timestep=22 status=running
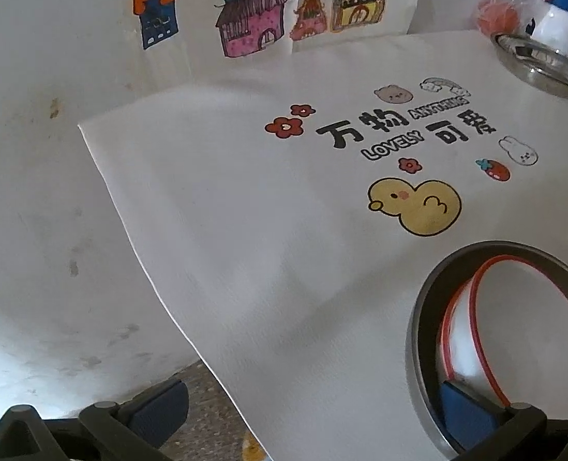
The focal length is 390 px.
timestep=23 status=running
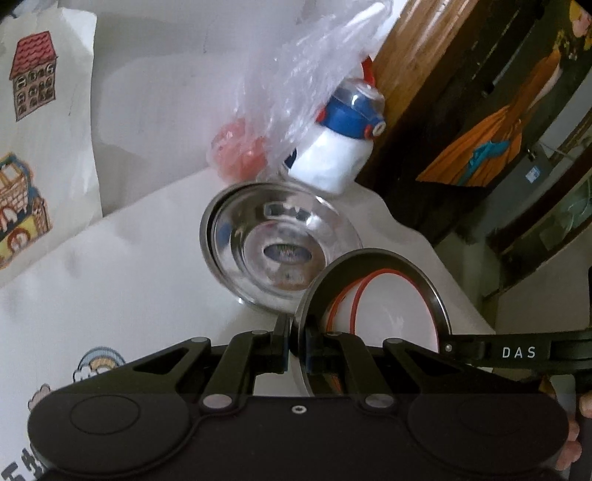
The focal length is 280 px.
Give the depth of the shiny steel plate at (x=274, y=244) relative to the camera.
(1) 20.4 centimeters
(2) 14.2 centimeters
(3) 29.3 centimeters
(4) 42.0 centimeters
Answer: 3
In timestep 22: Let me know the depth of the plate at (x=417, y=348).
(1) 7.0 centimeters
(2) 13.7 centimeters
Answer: 2
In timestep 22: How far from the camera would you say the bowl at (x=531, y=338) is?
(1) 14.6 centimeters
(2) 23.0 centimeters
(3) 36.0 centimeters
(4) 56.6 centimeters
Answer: 1
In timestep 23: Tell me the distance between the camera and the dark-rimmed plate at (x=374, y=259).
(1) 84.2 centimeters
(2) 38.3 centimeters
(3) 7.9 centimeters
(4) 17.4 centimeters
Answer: 4
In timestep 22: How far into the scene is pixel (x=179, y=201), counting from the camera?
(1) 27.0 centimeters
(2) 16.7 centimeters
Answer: 1
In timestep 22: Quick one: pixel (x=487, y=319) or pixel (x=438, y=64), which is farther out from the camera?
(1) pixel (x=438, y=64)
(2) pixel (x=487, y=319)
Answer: 1
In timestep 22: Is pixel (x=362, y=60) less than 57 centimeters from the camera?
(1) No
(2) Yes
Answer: 2
